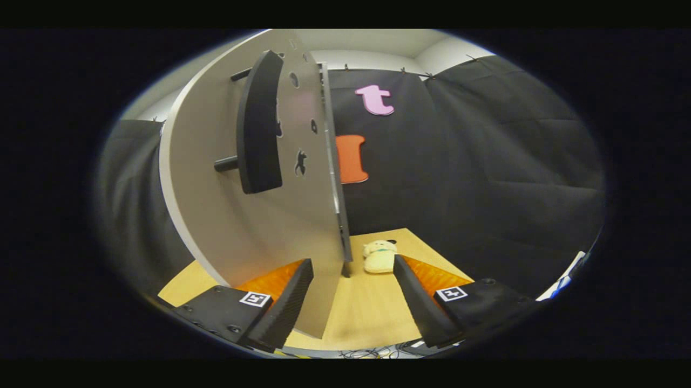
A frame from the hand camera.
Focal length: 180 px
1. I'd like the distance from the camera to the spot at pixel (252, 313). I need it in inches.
About 2.1 inches.
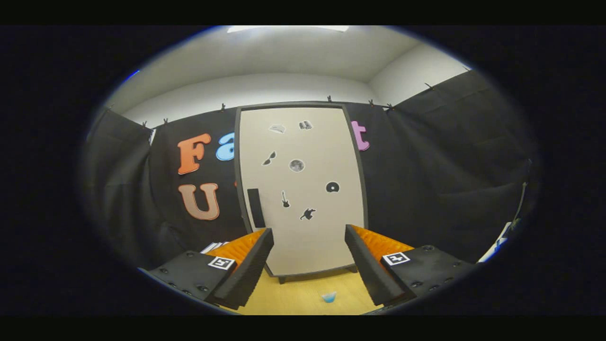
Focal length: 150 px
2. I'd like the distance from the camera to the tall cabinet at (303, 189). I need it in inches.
About 17.4 inches.
